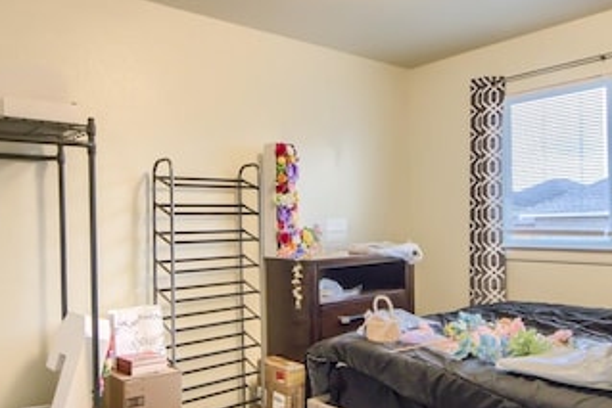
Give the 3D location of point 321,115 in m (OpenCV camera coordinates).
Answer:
(0.12, -0.63, 3.91)

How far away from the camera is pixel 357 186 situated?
13.6 feet

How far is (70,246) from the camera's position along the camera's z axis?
110 inches

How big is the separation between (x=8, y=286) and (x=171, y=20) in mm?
1667

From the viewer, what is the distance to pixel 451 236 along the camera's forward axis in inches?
162

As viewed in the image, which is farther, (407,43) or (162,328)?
(407,43)

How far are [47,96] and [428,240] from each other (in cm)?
285

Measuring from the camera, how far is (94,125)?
2656 mm

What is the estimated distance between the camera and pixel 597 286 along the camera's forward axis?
128 inches

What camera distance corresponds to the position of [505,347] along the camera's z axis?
2191 mm

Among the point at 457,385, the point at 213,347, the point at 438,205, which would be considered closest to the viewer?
the point at 457,385

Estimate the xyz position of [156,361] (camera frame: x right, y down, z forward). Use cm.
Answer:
(-72, 77, 271)

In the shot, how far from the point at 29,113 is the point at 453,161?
287 cm

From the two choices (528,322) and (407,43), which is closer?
(528,322)

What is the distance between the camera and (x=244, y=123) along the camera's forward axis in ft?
11.4

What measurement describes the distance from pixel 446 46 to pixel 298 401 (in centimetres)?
264

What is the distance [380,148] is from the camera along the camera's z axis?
14.1 ft

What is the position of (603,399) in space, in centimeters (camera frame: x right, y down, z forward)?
(93, 61, 165)

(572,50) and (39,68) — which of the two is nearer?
(39,68)

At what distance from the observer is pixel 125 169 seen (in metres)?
3.00

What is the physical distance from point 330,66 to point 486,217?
5.12 feet

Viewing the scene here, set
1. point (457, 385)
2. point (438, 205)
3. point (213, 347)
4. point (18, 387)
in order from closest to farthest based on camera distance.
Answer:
point (457, 385), point (18, 387), point (213, 347), point (438, 205)

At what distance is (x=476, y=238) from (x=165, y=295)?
213 cm
